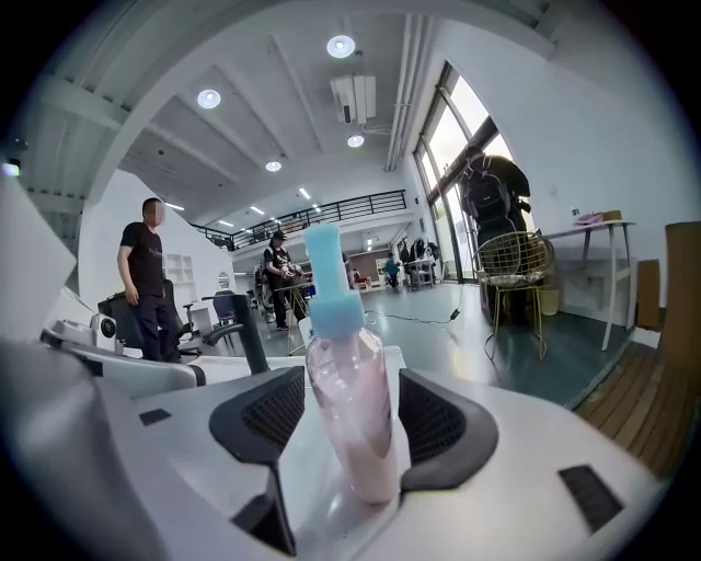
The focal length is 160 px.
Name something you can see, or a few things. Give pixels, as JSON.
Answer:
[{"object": "upright pink spray bottle", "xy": [352, 422]}]

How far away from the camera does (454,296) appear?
102.46 inches

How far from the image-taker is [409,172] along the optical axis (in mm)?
4667

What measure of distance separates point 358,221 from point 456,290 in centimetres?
407.8

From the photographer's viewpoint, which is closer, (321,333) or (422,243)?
(321,333)

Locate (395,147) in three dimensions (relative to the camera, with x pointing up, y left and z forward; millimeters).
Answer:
(4510, -1460, 4270)

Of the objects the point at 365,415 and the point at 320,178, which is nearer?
the point at 365,415

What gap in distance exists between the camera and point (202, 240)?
3.523 m

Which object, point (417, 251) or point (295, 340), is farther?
point (417, 251)

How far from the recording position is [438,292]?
3.260 meters

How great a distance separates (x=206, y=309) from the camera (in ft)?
9.876

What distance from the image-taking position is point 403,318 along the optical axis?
206.3 centimetres

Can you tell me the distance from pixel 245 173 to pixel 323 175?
128.20 inches

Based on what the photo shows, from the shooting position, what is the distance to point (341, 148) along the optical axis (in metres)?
5.101

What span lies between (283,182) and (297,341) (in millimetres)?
6762

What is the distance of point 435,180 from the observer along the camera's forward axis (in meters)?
3.735

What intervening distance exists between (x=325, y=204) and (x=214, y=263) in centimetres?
450.0

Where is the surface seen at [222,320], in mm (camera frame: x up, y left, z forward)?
(-470, 1862, 2060)
